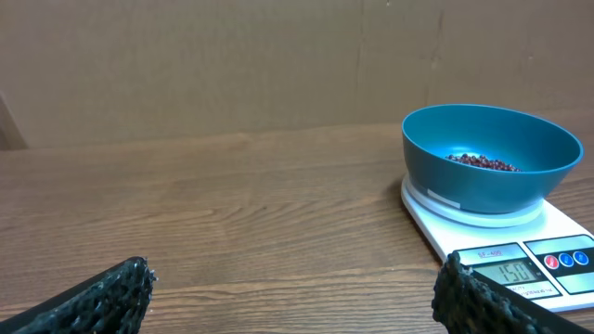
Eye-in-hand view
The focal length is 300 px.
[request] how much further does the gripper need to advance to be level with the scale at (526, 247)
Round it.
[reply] 0.15 meters
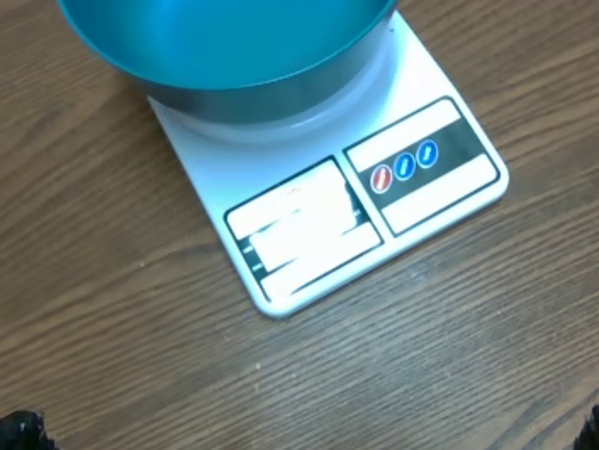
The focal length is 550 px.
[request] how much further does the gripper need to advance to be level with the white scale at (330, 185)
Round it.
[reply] 0.21 meters
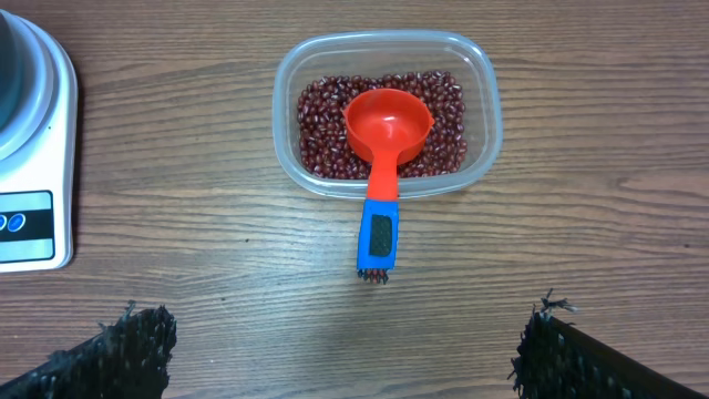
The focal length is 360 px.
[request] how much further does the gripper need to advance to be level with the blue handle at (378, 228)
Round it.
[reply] 0.12 meters
